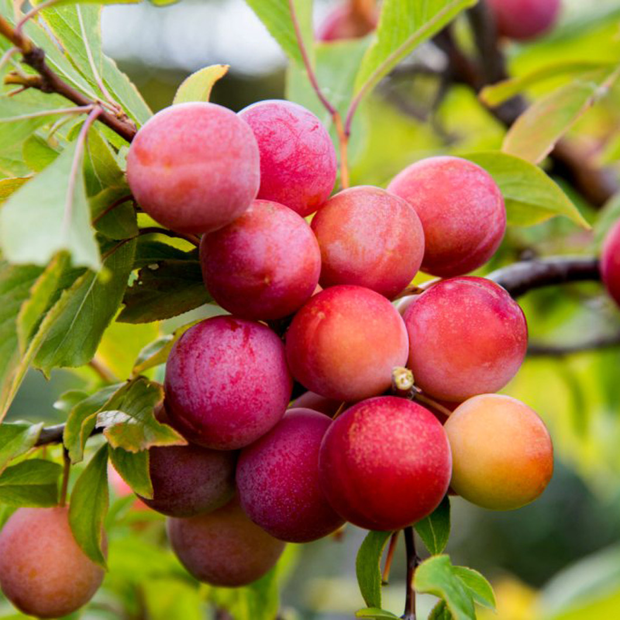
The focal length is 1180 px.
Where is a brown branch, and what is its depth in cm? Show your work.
Location: (545, 273)
Edges: (486, 277), (598, 266)
Apparent size = sqrt((598 - 486)**2 + (277 - 266)**2) = 113 px
Actual size ~ 4.6 cm
Depth = focal length * actual size / apparent size = 1180 * 4.6 / 113 = 48.0 cm
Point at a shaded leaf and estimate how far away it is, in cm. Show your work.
Location: (83, 313)
Edges: (44, 372), (134, 241)
Apparent size = sqrt((134 - 44)**2 + (372 - 241)**2) = 159 px
Actual size ~ 4.6 cm
Depth = focal length * actual size / apparent size = 1180 * 4.6 / 159 = 34.1 cm
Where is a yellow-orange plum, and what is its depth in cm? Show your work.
Location: (498, 452)
Edges: (476, 396), (519, 506)
Apparent size = sqrt((519 - 476)**2 + (506 - 396)**2) = 118 px
Actual size ~ 3.4 cm
Depth = focal length * actual size / apparent size = 1180 * 3.4 / 118 = 34.0 cm
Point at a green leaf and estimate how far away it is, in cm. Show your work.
Location: (531, 79)
Edges: (481, 97), (600, 62)
Apparent size = sqrt((600 - 481)**2 + (97 - 62)**2) = 124 px
Actual size ~ 5.5 cm
Depth = focal length * actual size / apparent size = 1180 * 5.5 / 124 = 52.3 cm
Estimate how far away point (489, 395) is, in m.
0.339
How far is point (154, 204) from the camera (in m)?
0.308
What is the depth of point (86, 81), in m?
0.353
